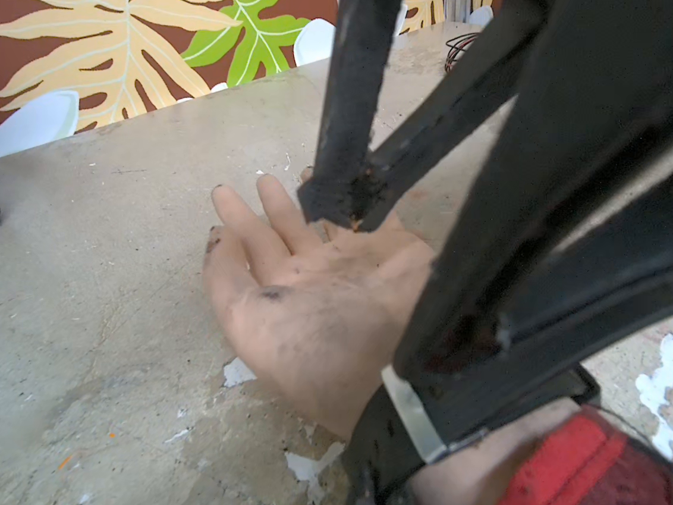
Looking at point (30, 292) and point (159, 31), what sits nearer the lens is point (30, 292).
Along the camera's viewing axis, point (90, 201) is 33 centimetres out.
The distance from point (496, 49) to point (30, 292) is 28 centimetres.
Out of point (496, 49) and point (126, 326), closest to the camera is point (496, 49).
